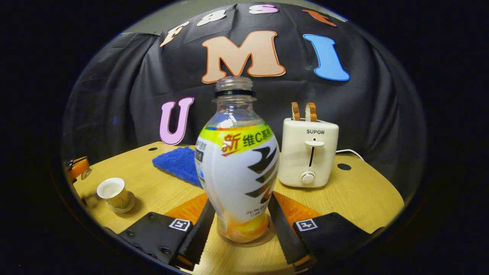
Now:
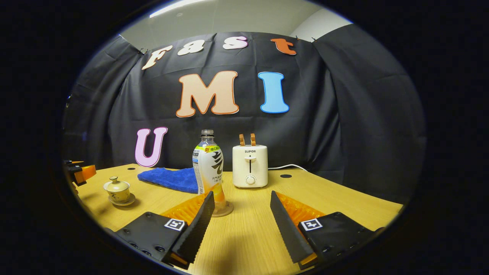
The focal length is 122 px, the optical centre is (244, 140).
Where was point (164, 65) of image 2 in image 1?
[183, 37]
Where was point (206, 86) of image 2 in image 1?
[238, 46]
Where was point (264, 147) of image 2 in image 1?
[335, 127]
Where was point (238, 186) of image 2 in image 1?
[285, 183]
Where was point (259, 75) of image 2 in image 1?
[305, 36]
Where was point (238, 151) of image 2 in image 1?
[293, 130]
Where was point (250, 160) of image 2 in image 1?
[313, 147]
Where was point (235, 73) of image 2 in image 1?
[273, 33]
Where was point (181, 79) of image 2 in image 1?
[204, 43]
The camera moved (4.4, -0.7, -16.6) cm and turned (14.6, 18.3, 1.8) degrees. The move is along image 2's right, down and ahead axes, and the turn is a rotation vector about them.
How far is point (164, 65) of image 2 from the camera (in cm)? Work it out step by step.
Match in image 1: (183, 37)
Lens distortion: too large to triangulate
Estimated depth: about 67.5 cm
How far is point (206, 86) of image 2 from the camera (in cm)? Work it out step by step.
Match in image 1: (238, 46)
Lens distortion: too large to triangulate
Estimated depth: about 66.6 cm
